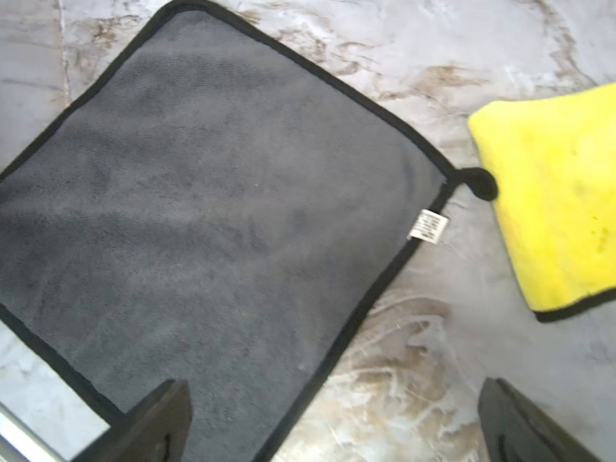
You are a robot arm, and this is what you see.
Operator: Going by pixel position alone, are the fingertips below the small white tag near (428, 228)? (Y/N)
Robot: Y
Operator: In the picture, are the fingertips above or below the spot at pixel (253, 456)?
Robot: above
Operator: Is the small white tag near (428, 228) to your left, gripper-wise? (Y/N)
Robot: N
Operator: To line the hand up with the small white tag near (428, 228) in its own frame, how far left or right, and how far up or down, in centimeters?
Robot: right by 7.0, then down by 2.8
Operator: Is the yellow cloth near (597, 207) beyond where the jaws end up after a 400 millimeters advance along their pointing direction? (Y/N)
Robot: N
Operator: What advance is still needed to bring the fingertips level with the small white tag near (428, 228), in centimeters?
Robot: 15.2
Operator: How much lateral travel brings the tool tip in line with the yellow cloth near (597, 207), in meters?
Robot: right by 0.195
